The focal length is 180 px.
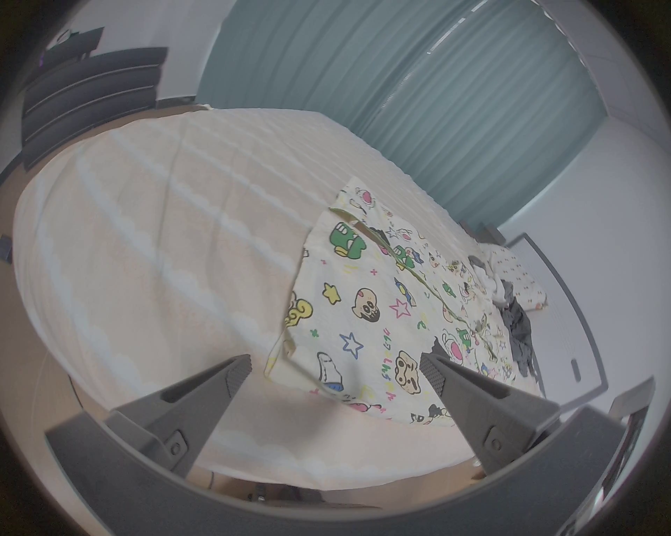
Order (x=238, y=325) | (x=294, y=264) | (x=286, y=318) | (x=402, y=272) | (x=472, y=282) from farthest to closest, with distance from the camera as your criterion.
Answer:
(x=472, y=282) > (x=402, y=272) > (x=294, y=264) > (x=286, y=318) > (x=238, y=325)

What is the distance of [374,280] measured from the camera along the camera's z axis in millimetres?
234

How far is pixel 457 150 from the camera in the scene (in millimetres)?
1140

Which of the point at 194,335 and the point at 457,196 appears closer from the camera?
the point at 194,335

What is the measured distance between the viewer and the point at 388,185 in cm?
62.5

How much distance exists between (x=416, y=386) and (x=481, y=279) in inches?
27.15

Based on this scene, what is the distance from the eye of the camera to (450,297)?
35.6 cm

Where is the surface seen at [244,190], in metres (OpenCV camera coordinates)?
(-0.117, -0.101, 0.209)

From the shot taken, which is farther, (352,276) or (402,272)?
(402,272)

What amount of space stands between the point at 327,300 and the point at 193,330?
120mm

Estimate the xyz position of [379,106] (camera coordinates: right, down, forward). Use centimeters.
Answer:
(34.1, -121.9, 105.6)

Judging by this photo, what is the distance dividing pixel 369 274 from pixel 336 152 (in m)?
0.491

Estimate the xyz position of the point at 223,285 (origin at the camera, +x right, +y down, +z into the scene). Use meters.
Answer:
(-0.090, 0.014, 0.133)

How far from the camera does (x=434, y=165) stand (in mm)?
1277

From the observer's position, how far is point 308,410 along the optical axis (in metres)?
0.115

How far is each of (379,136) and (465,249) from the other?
107.7 cm

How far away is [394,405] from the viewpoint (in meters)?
0.147

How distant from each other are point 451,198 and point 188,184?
1875mm

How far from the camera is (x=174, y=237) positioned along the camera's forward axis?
0.127 meters

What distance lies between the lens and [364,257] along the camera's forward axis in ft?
0.797

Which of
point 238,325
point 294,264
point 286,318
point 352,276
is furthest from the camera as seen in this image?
point 352,276

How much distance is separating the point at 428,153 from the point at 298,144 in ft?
4.362

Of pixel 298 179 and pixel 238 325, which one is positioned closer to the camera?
pixel 238 325
